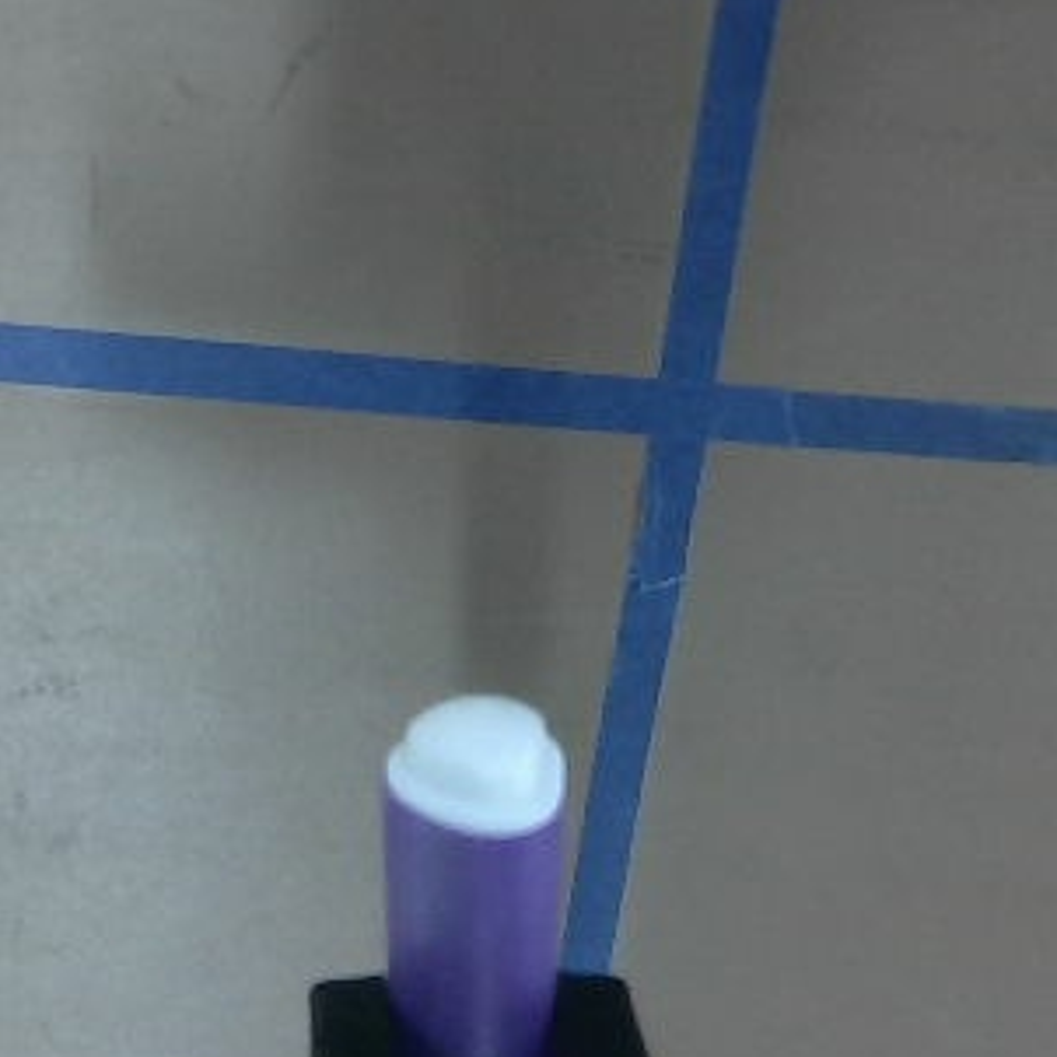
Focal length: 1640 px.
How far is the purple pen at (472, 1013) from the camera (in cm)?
14.2
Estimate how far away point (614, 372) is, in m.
0.278
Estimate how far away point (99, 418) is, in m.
0.274
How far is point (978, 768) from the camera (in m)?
0.313
